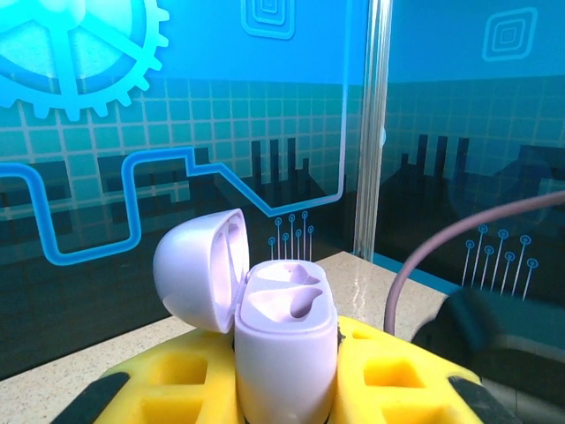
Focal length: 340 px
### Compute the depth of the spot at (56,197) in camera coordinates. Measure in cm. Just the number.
47.0

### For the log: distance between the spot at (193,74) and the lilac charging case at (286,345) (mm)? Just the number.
567

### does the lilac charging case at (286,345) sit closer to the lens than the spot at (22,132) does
yes

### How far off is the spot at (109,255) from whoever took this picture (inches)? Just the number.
20.9

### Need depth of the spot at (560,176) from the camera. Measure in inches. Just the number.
21.8

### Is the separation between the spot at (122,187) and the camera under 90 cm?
yes

